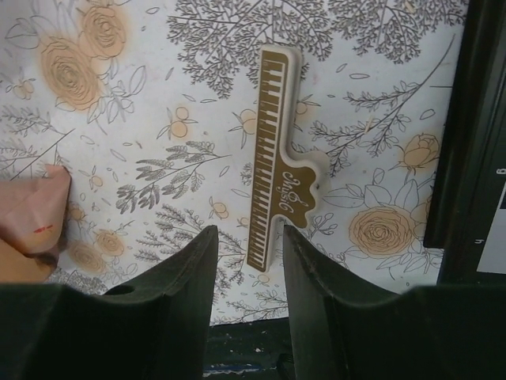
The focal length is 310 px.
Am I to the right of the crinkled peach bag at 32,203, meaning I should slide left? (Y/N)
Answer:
Y.
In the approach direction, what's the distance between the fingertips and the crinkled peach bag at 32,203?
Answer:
About 6.0 cm.
